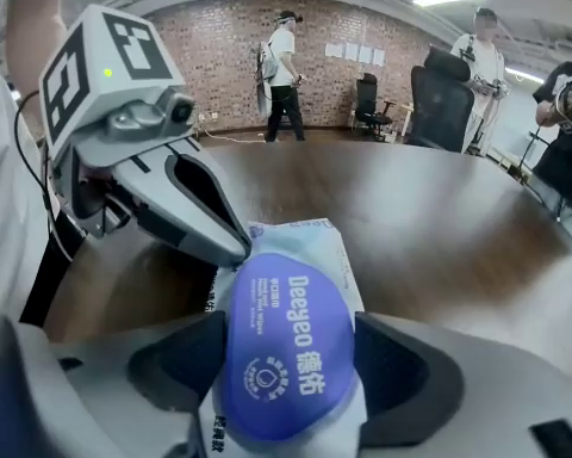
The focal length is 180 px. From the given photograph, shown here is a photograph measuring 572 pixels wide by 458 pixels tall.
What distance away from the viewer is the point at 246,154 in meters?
0.36

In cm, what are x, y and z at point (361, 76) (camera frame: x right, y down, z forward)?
(139.6, -279.4, 255.3)

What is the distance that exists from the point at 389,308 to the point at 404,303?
18mm

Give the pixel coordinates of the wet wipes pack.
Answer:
[300, 241]

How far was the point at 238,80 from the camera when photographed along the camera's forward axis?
2.40 metres

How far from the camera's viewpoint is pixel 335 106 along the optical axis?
9.620 ft

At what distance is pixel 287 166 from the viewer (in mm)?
323

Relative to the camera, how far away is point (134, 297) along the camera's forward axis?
5.73 inches

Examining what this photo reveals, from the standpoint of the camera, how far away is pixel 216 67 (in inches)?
85.74

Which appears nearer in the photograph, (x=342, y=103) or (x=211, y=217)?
(x=211, y=217)

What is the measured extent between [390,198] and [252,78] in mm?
3333

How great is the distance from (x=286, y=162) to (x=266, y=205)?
0.14m

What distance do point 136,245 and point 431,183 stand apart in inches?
20.13

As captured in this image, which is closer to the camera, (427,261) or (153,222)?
(153,222)

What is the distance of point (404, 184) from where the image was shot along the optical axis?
286 mm

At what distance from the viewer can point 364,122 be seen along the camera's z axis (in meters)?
2.75

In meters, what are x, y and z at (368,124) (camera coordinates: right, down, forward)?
(1.488, -1.869, 2.778)

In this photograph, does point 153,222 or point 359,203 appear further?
point 359,203
